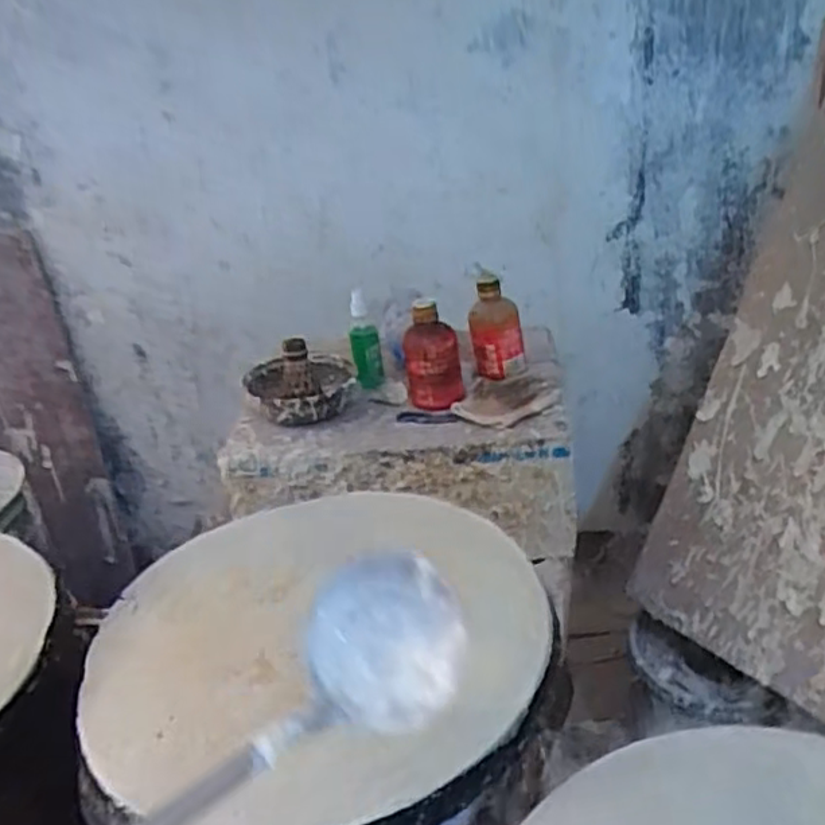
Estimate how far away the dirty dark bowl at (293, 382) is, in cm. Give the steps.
Opposite edges: (271, 421), (345, 358)
True span: about 12.4 cm
Apparent span = sqrt((345 - 271)^2 + (421 - 358)^2) = 97 px
Focal length: about 820 px
Depth = focal length * true span / apparent span = 820 * 12.4 / 97 = 104.8 cm
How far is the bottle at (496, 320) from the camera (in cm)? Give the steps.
Opposite edges: (485, 272), (503, 379)
True span: about 14.6 cm
Apparent span = sqrt((503 - 485)^2 + (379 - 272)^2) = 109 px
Depth = focal length * true span / apparent span = 820 * 14.6 / 109 = 109.8 cm
